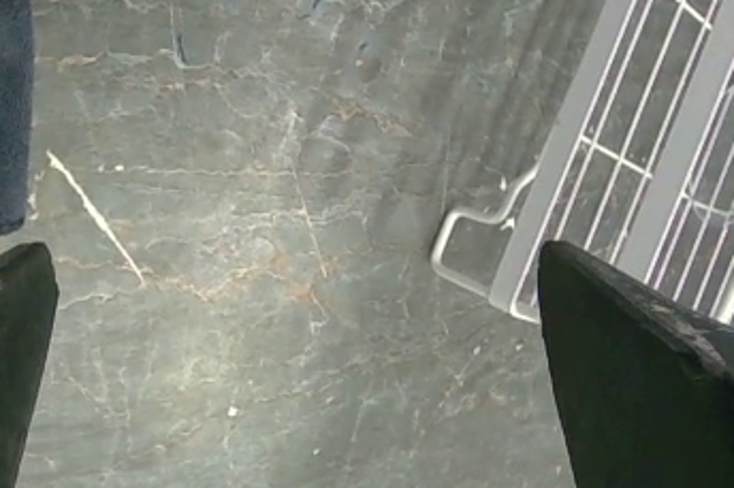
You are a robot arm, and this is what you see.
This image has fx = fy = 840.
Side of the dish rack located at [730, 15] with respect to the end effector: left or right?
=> right
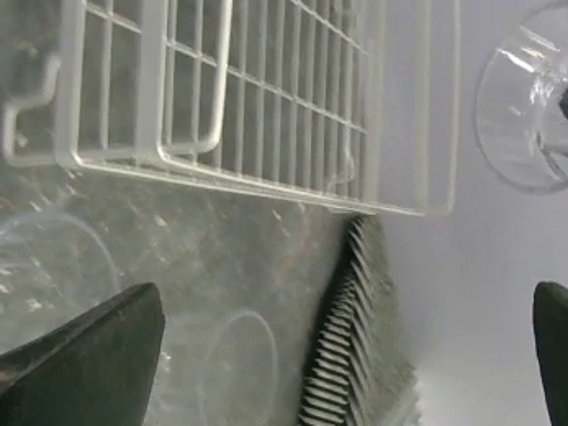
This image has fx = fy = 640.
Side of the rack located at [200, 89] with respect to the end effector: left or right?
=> left
